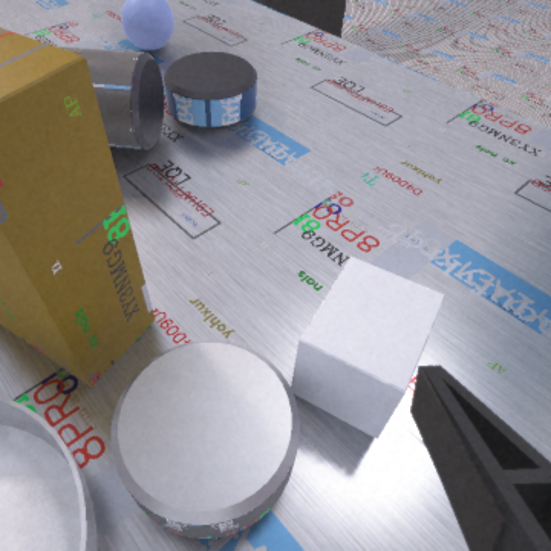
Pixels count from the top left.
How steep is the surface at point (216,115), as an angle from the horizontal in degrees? 90°
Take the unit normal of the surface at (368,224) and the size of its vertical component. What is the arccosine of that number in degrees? 0°
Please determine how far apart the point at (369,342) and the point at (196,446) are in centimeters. 8.9 cm
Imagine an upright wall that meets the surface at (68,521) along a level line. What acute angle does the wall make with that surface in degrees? 90°
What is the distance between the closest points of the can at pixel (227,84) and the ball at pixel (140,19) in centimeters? 7.7 cm
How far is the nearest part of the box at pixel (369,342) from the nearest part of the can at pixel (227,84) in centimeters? 21.6 cm
